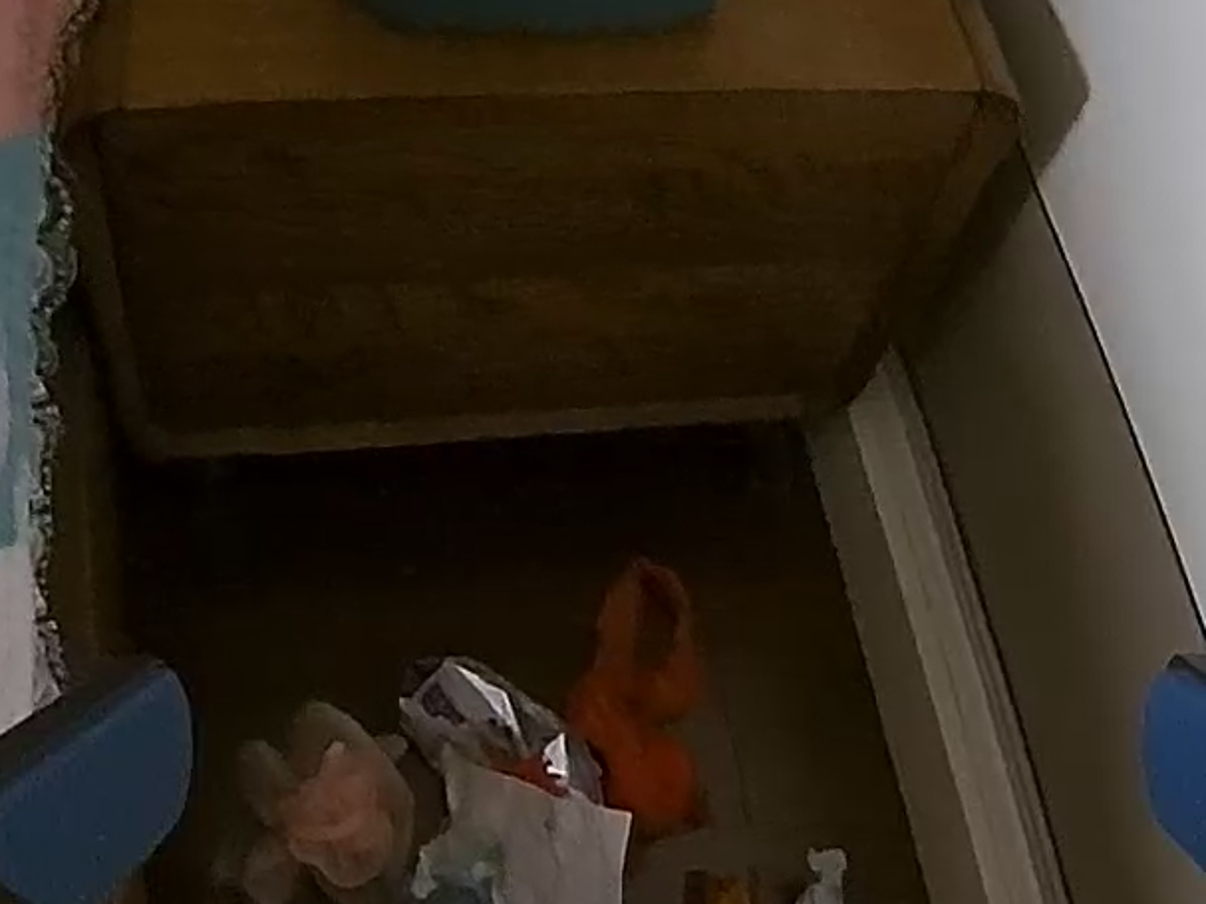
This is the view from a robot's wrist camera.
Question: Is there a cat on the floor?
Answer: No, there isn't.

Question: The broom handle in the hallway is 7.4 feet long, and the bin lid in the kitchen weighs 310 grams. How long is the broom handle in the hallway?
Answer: The broom handle is 7.4 feet long.

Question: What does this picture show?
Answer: It shows a dim corner beside a piece of wooden furniture, with crumpled litter on the floor and blue gripper fingers at the edges.

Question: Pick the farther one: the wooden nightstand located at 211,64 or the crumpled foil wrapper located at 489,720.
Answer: crumpled foil wrapper

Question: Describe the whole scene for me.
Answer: A brown wooden cabinet stands between a wall and something covered in pink, teal and white fabric with a ruffled edge. On the dark floor in front of it are a pinkish crumpled wad, a shiny wrapper, a pale sheet and a bright orange item. Two blue gripper fingers reach in from the left and right.

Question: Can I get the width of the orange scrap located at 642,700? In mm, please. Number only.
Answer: 88

